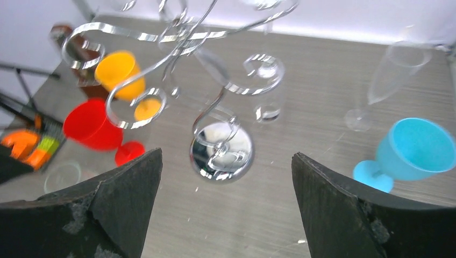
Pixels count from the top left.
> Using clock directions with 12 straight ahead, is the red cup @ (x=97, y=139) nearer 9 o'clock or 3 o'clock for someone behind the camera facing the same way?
9 o'clock
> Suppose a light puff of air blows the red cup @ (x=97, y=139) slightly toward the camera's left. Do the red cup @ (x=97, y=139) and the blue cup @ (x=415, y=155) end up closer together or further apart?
further apart
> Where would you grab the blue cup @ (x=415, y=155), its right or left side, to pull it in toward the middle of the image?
left
